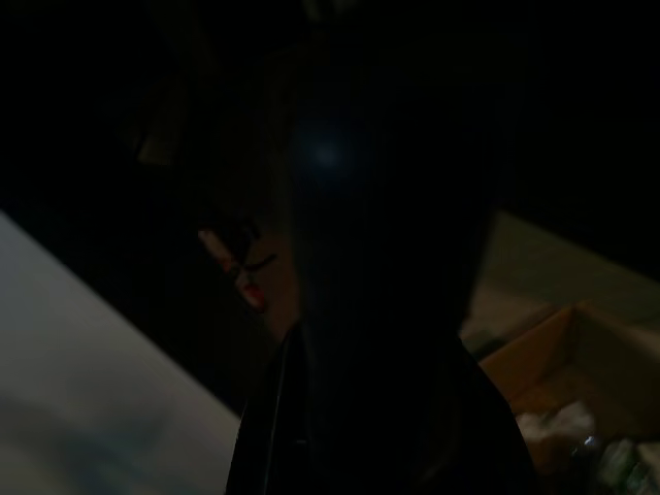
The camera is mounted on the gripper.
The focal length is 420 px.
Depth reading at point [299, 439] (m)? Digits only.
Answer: 0.066
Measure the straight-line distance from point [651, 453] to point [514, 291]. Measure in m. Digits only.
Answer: 0.333
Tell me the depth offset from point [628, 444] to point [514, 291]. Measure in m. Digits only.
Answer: 0.266
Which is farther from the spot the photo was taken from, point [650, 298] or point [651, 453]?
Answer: point [650, 298]
